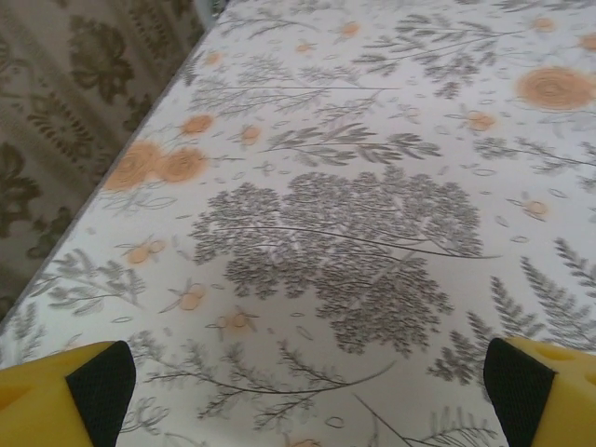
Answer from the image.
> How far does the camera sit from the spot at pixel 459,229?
182 mm
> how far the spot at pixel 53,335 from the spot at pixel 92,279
34 mm
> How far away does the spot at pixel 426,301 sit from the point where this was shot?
166 mm
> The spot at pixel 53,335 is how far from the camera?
192 mm
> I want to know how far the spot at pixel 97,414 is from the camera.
81 mm
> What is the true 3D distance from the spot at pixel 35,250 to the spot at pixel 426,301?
284 mm
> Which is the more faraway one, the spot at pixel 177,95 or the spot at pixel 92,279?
The spot at pixel 177,95
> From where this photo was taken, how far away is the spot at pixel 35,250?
276 mm
